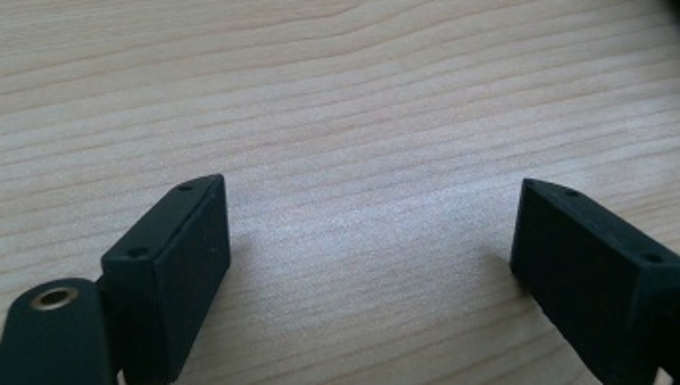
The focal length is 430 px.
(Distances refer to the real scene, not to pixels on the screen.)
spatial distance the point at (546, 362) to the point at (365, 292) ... 1.7 in
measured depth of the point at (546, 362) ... 4.0 in
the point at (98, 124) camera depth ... 5.0 in
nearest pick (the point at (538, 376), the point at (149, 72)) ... the point at (538, 376)
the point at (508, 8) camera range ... 6.0 in
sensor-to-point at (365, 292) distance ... 4.2 in
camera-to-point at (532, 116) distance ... 5.2 in
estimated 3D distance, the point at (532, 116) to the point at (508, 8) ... 1.9 in
